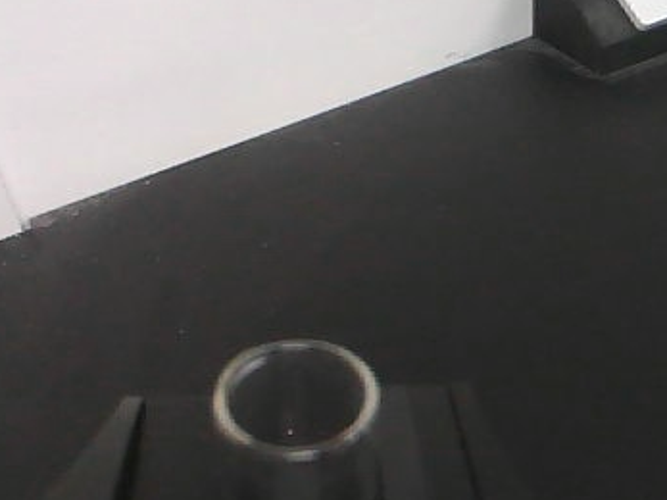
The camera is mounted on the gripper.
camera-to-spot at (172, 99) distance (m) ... 0.663
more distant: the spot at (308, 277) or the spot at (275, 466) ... spot at (308, 277)
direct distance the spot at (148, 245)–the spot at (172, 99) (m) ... 0.114
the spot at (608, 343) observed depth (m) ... 0.496
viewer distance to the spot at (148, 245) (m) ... 0.615
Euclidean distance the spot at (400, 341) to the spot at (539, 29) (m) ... 0.349
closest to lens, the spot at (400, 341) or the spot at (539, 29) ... spot at (400, 341)
